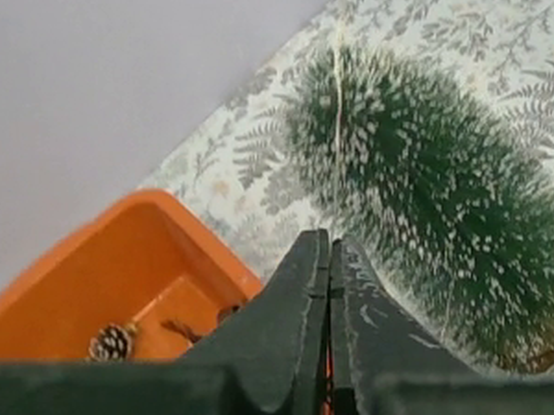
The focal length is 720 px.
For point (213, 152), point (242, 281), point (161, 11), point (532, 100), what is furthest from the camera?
point (213, 152)

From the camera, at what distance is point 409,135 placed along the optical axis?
0.951 ft

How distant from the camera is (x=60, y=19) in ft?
2.42

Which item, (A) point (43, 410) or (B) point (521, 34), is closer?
(A) point (43, 410)

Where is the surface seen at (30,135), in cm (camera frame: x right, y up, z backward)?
(-25.6, 7.7, -77.2)

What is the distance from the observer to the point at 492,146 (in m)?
0.34

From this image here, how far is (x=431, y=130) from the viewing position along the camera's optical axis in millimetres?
297

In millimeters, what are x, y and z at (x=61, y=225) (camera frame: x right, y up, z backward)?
(-242, -19, -841)

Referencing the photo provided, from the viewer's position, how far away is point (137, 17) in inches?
31.02

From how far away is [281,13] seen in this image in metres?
0.91

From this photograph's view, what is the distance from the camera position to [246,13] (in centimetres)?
87.3

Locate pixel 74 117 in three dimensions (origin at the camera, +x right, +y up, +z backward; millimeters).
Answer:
(-217, 99, -793)

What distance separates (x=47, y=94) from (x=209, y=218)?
8.37 inches

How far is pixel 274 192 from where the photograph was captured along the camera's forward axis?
2.536 ft

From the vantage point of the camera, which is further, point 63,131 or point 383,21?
point 383,21

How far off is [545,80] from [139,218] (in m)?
0.42

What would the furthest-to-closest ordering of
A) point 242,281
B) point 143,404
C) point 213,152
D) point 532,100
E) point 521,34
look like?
point 213,152, point 521,34, point 532,100, point 242,281, point 143,404

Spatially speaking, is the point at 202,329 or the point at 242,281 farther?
the point at 202,329

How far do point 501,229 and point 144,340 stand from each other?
1.476 ft

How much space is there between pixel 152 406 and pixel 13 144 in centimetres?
78.0

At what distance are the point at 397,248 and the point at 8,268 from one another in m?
0.60

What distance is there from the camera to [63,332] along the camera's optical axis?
71.5 centimetres

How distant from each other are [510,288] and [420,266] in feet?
0.23
